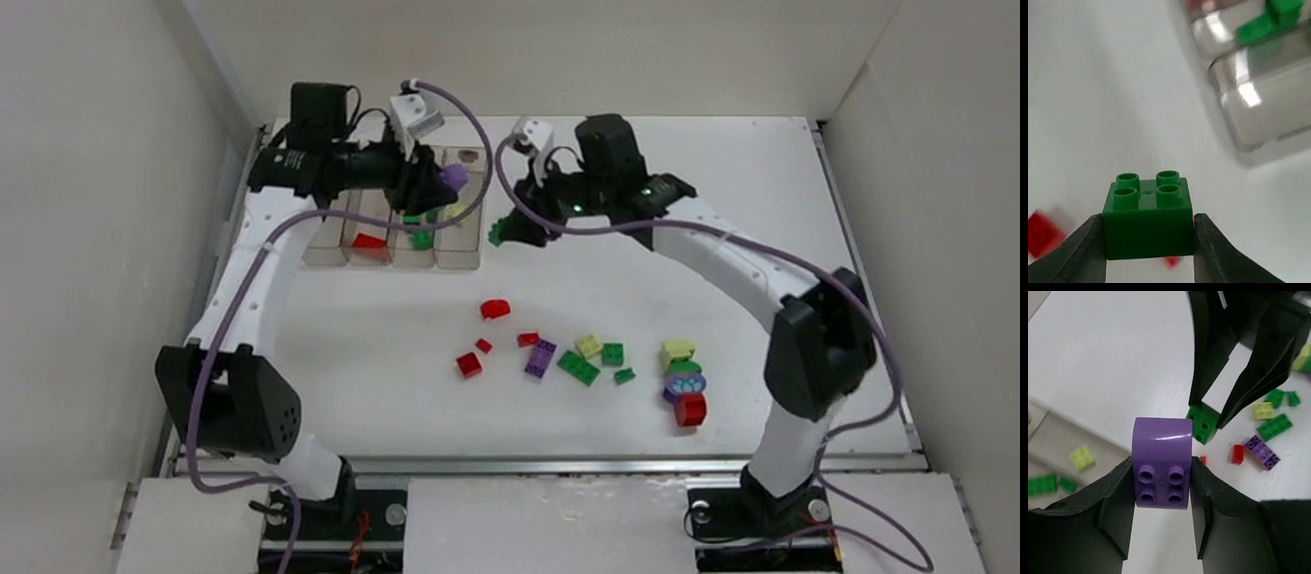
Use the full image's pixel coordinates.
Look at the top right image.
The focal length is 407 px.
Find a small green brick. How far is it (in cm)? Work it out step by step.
Position in the image: (1148, 216)
Edges: (1103, 218), (1192, 212)
Size in the image = √((1192 − 1103)² + (218 − 212)²) = 89 px
Actual size ≈ 3.1 cm
Depth = focal length × actual size ÷ size in the image = 407 × 3.1 ÷ 89 = 14.2 cm
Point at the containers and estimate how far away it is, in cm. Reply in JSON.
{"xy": [1265, 143], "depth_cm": 33.9}
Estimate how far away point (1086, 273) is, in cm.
10.8
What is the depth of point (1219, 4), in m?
0.378
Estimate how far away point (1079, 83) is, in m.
0.400
